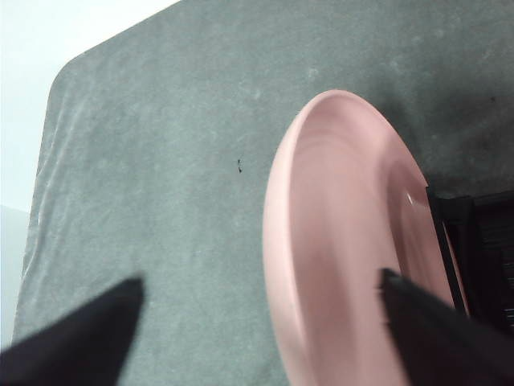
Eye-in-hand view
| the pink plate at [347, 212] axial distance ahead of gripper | 74 mm |
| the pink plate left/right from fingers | 44 mm right |
